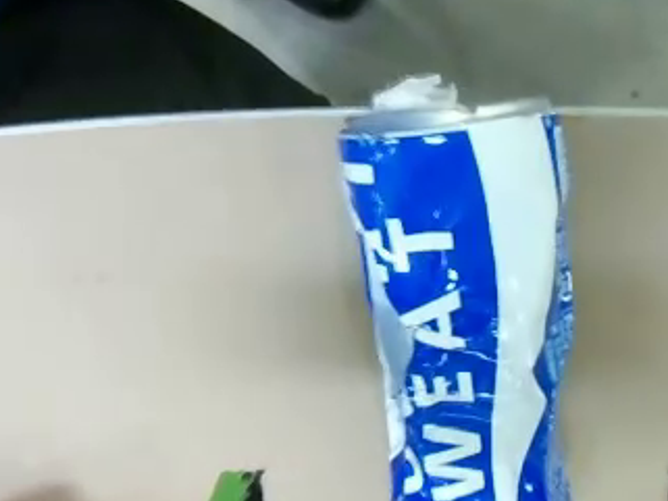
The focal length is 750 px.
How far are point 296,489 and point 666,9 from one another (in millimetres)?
899

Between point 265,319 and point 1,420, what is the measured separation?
11.7 cm

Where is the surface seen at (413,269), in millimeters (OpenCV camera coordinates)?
(17, 4, 162)

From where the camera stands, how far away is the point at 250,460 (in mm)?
236

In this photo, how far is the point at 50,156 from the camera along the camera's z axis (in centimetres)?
22.9

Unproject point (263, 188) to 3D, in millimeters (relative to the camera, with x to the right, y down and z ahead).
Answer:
(-21, -18, 215)

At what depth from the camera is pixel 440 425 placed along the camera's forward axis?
6.72 inches

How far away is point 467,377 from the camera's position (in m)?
0.165

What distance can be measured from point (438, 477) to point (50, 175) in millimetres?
151

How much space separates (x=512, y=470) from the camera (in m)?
0.170

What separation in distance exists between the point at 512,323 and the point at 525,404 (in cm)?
2.1

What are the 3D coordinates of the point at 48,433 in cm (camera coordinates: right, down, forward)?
(-10.4, 6.4, 25.2)

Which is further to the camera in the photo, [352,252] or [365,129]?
[352,252]

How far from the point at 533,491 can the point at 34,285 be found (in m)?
0.171

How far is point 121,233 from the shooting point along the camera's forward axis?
0.228 metres

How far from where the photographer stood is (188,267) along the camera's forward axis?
225 mm

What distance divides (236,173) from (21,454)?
13.8 centimetres

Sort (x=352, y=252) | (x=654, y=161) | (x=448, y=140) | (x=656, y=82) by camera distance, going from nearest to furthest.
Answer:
1. (x=448, y=140)
2. (x=654, y=161)
3. (x=352, y=252)
4. (x=656, y=82)

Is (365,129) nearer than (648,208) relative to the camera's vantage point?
Yes

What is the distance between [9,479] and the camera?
0.861 ft

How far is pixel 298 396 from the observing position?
22.7cm

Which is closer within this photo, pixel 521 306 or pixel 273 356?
pixel 521 306

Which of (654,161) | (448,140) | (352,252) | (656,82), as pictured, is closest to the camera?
(448,140)
